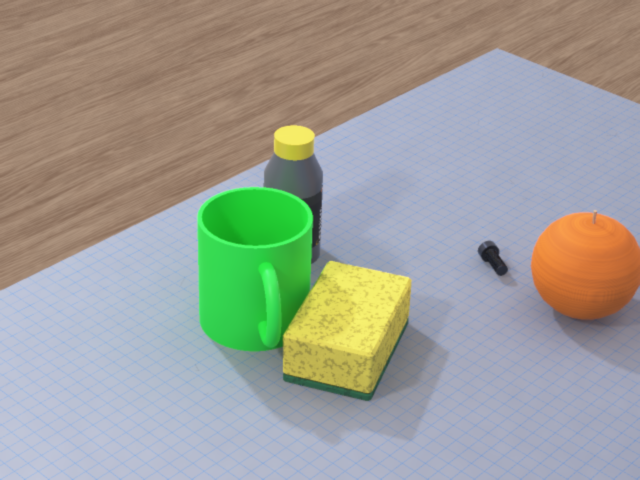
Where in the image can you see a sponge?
[347,330]

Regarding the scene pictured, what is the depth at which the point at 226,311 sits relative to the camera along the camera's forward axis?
985 mm

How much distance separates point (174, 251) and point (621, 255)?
1.128 feet

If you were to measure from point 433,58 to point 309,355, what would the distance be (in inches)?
105.31

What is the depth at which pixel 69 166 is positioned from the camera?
3.047 metres

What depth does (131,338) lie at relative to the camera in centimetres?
100.7

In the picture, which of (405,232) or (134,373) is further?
(405,232)

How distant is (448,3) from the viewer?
3.848 m

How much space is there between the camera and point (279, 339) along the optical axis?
0.958 metres

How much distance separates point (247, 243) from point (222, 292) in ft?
0.237

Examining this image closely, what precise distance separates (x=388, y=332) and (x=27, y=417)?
249 mm

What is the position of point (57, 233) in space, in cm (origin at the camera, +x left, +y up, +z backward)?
(52.7, 1.3, -282.3)

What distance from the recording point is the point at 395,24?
3.721 m

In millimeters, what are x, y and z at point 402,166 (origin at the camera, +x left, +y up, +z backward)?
(-72, 64, -1226)

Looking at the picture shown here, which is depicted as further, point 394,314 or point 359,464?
point 394,314

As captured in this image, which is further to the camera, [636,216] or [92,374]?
[636,216]

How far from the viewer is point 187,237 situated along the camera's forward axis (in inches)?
44.11

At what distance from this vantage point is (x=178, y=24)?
3.679 meters
